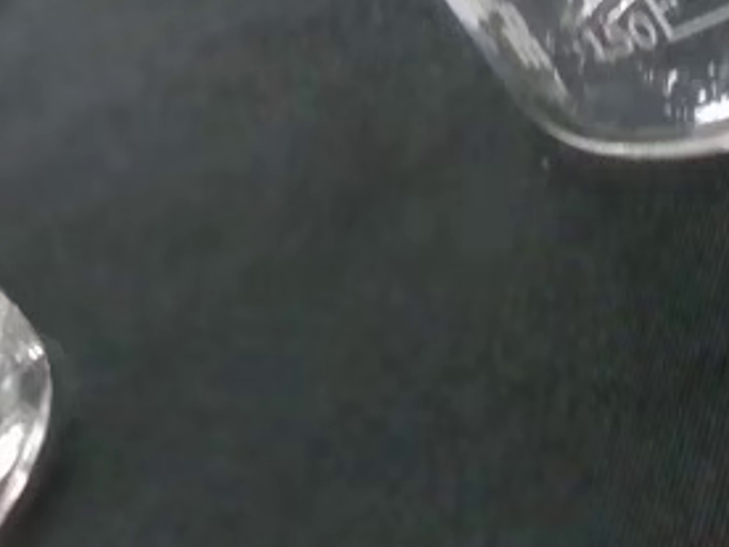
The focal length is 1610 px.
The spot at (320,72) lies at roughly 24.5 cm from the camera.
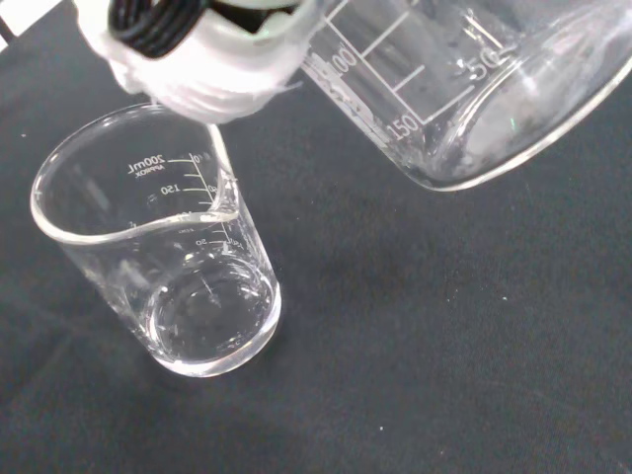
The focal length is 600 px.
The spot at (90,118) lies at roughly 39.7 cm from the camera.
